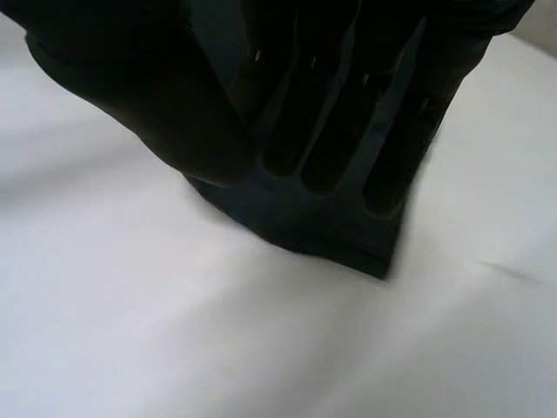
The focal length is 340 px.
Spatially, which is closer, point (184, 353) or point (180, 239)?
point (184, 353)

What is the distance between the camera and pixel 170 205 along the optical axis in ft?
0.84

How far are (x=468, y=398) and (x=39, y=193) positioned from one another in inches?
12.23

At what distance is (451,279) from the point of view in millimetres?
246

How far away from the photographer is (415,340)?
0.21 meters

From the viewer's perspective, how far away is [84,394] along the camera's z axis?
0.567ft

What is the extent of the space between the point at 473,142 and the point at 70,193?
1.264 feet

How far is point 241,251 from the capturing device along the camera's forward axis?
23.7 cm

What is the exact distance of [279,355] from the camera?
196 millimetres

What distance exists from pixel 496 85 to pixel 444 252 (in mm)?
337

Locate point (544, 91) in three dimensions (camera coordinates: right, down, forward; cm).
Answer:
(38.3, -16.4, 48.3)

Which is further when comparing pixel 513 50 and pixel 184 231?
pixel 513 50

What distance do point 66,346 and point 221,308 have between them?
0.09 meters

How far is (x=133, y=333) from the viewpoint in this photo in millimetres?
194

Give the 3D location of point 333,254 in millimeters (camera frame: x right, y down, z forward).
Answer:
(41, 35, 245)

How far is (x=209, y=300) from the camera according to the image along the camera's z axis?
21.2 centimetres

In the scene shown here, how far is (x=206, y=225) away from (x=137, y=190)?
0.204ft

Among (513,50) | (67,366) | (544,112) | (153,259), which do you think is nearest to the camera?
(67,366)

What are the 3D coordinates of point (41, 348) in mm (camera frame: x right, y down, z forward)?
(-126, 77, 183)

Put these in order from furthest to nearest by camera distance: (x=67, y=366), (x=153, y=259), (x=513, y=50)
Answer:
(x=513, y=50), (x=153, y=259), (x=67, y=366)

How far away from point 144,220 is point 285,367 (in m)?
0.14

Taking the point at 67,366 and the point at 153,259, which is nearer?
the point at 67,366

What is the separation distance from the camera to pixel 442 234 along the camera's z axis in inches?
10.74
